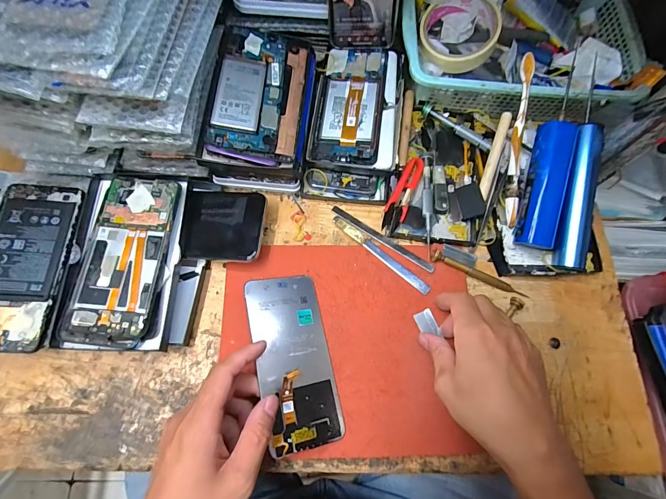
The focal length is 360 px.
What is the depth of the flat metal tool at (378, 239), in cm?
40.3
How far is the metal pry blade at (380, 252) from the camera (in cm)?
39.0
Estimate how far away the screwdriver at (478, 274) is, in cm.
38.8
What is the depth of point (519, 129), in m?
0.393
